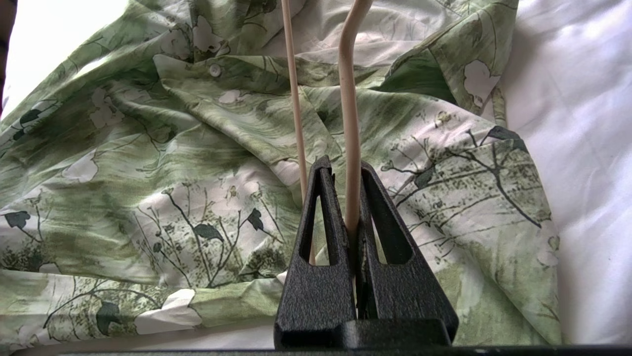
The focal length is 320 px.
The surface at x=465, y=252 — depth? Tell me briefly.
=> Depth: 19.7 centimetres.
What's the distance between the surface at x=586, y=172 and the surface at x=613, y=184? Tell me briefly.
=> Approximately 1.5 centimetres.
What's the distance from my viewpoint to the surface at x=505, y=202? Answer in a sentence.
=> It's 18.1 centimetres away.
